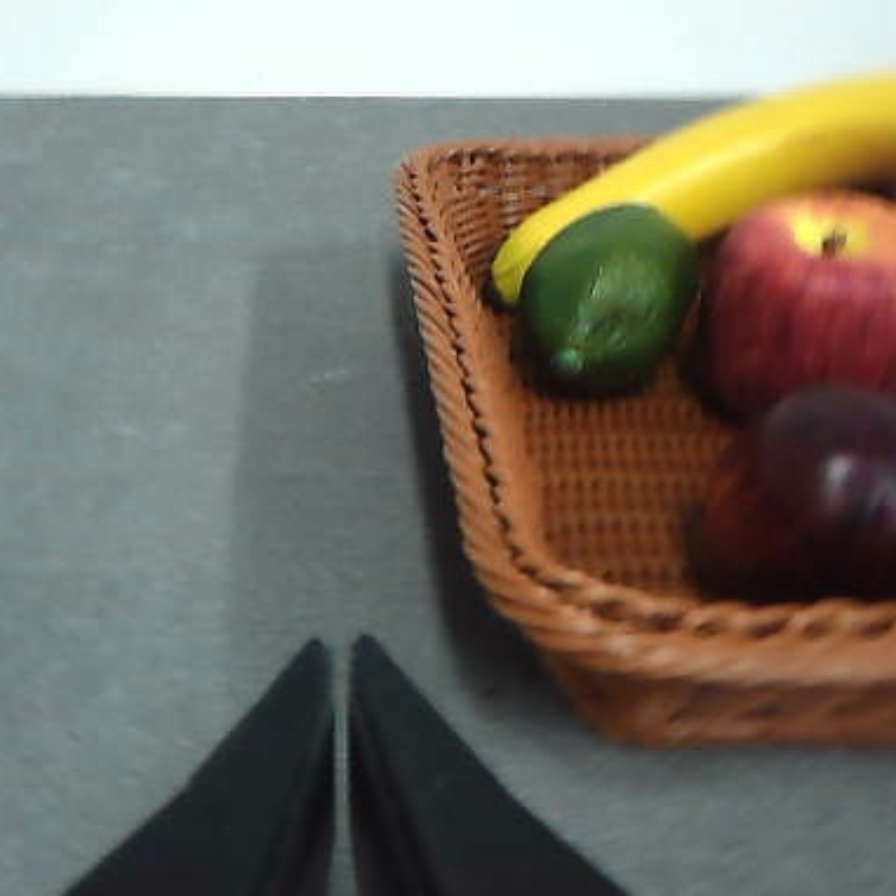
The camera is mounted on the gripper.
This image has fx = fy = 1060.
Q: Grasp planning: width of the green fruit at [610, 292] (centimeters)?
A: 5.4 cm
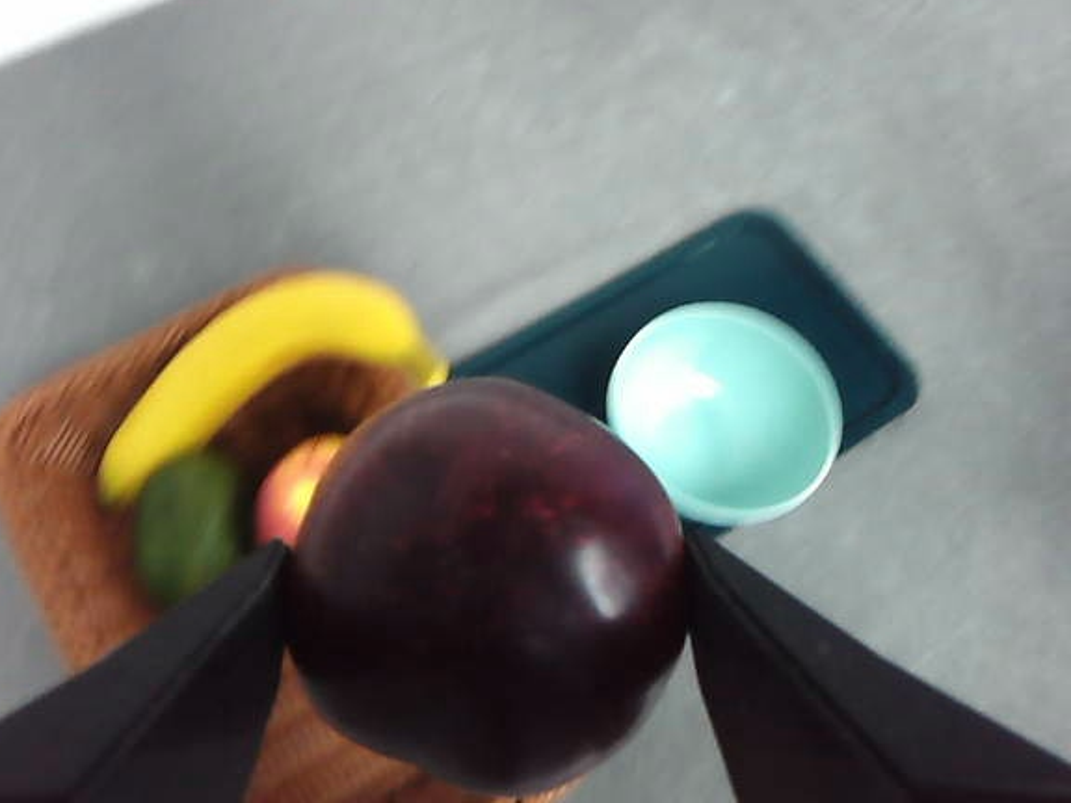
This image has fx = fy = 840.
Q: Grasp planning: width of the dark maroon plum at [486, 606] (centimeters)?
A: 5.1 cm
